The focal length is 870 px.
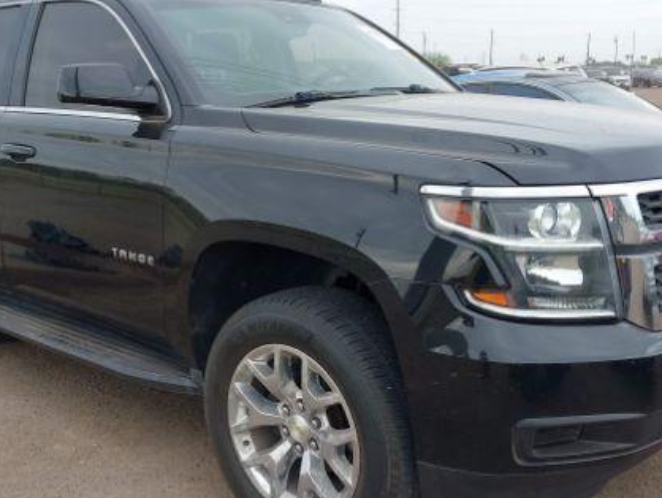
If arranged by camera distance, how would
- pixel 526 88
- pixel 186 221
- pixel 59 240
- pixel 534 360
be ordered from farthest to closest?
pixel 526 88, pixel 59 240, pixel 186 221, pixel 534 360

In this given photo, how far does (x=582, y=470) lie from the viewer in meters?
2.41

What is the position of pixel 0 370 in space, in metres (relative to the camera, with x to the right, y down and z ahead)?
(-1.76, 0.65, 4.60)

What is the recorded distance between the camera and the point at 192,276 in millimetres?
3071

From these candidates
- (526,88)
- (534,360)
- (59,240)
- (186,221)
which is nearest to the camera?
(534,360)

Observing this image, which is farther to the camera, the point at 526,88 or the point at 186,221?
the point at 526,88

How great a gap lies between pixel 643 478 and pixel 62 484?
7.36ft

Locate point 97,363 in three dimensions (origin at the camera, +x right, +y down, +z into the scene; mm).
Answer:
(-929, 456, 3436)

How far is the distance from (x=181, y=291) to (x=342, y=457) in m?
0.86

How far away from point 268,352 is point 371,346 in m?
0.41

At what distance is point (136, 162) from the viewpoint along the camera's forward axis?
10.6 ft

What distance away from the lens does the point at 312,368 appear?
2710 mm

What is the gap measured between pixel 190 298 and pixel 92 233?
23.6 inches

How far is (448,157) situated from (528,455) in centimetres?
84

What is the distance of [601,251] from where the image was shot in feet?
7.67

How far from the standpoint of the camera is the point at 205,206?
296 centimetres

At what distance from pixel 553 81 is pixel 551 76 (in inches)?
11.7

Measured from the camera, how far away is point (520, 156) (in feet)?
7.97

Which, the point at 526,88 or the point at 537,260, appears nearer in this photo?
the point at 537,260

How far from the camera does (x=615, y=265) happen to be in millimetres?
2350

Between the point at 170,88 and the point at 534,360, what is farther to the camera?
the point at 170,88

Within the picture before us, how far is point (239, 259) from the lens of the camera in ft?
10.1

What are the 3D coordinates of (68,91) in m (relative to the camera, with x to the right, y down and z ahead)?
(-0.95, -0.57, 3.15)
